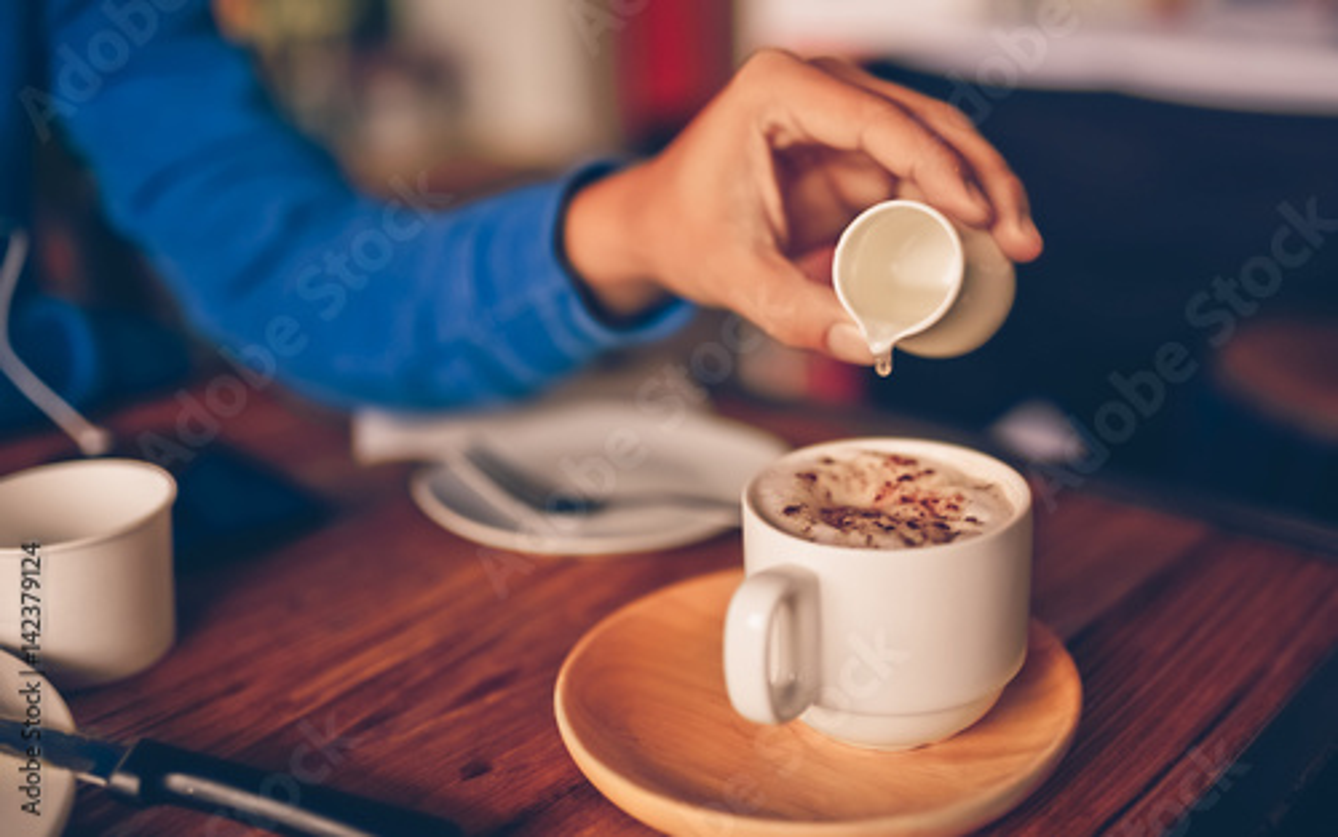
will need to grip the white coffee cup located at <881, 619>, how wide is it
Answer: Around 8.6 cm across.
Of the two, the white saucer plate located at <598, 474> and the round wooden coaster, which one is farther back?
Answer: The farther one is the white saucer plate.
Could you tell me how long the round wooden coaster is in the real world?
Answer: Roughly 14.1 cm.
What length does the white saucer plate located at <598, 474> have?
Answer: Probably 15.0 cm.
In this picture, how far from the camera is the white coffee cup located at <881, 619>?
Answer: Roughly 51.0 cm from the viewpoint.
